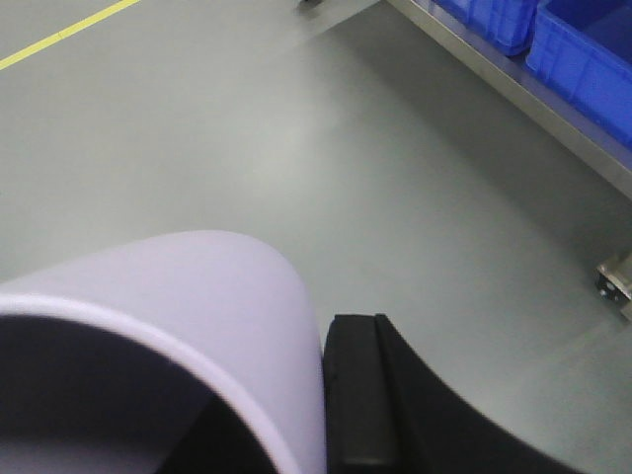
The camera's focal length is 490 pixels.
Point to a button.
no button visible
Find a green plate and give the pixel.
no green plate in this image
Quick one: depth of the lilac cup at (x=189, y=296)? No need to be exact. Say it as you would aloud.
eleven centimetres
